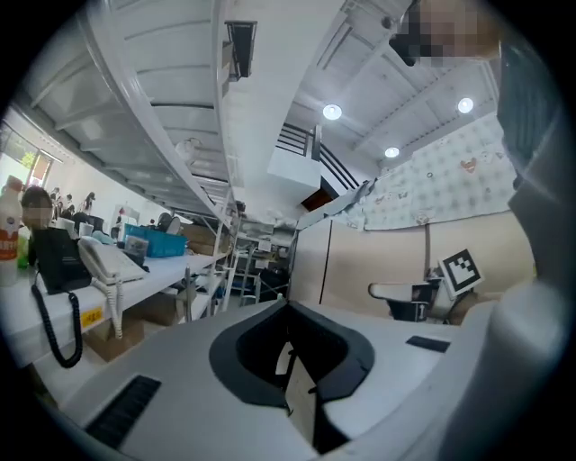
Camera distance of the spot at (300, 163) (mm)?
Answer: Maybe 2488 mm.
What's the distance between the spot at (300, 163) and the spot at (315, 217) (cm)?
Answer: Straight line: 138.2 cm.
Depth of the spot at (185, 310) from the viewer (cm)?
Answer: Maybe 55.8 cm.
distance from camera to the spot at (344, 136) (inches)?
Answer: It's 186.5 in away.
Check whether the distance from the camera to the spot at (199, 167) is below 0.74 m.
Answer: no
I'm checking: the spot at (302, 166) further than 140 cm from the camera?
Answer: yes
